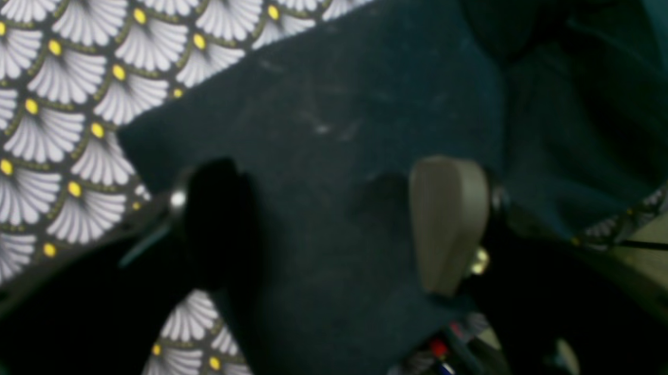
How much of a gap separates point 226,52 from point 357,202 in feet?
0.305

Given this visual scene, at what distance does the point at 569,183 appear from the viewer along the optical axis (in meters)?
0.142

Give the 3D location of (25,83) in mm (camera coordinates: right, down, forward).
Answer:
(-133, -45, 137)

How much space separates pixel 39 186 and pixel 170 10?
3.82 inches

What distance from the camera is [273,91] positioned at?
13.7 centimetres

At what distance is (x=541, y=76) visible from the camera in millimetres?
148

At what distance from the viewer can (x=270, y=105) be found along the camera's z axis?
13.7 centimetres

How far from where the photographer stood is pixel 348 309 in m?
0.132

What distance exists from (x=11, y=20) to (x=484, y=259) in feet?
0.682

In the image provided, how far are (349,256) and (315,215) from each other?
2.2cm

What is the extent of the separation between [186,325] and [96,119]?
0.328 feet

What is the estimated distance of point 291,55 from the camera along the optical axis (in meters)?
0.140

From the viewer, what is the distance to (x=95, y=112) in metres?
0.142

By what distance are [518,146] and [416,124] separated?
1.97 inches

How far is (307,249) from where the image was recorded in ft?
0.443

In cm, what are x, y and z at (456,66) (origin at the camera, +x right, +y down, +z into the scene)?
(5.4, -5.3, 14.5)

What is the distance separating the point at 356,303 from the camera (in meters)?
0.132

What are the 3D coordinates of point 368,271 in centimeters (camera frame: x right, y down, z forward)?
(1.4, 3.5, 13.4)
